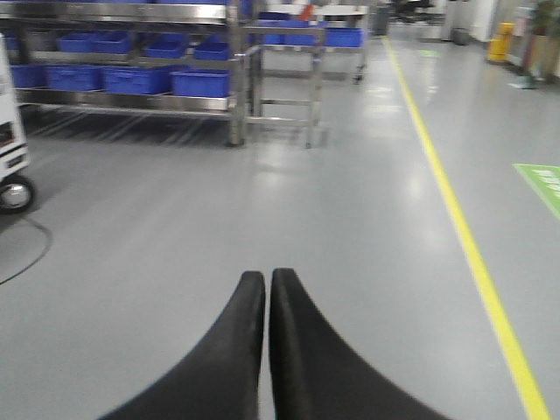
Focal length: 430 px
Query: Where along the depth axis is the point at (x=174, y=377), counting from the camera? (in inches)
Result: 2.8 inches.
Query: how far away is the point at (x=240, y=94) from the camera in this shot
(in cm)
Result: 287.9 centimeters.
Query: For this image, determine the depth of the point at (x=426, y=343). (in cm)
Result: 136.2 centimeters.
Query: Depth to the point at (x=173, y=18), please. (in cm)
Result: 290.9 centimeters.
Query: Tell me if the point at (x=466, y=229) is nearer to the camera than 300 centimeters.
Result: Yes.
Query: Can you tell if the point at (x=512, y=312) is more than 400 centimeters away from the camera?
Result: No.
